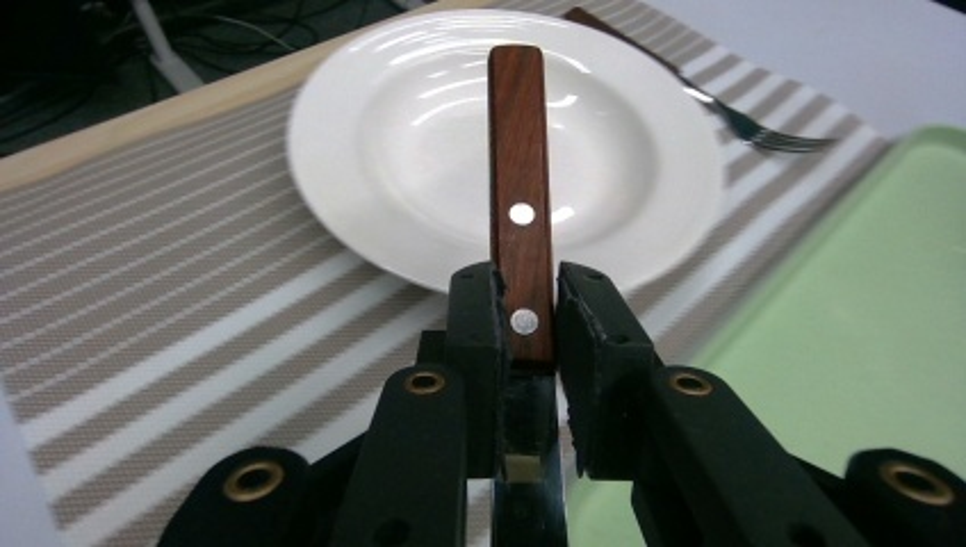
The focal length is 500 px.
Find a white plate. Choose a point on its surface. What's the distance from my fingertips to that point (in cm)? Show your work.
Where the fingertips would meet: at (525, 306), depth ≈ 11.4 cm
White plate: at (411, 147), depth ≈ 26.8 cm
Ahead = object depth - fingertip depth = 26.8 - 11.4 = 15.4 cm
Right of the fingertips ≈ -4.9 cm
Down from the fingertips ≈ -7.6 cm
Total distance = sqrt(ahead^2 + right^2 + down^2) = sqrt(15.4^2 + (-4.9)^2 + (-7.6)^2) = 17.9 cm
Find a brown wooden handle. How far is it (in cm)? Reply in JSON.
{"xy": [520, 172], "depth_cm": 11.0}
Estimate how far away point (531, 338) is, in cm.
9.3
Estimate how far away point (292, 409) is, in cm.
19.4
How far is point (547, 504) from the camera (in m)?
0.08
